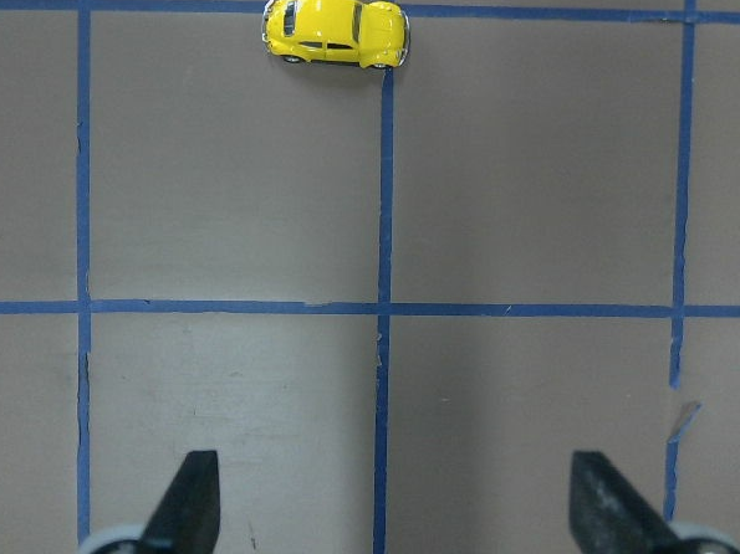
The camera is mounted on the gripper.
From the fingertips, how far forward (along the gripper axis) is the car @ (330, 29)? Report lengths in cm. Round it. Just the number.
28
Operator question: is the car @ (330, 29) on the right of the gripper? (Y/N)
N
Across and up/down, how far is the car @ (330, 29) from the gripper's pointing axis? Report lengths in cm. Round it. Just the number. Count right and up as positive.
-2, 20
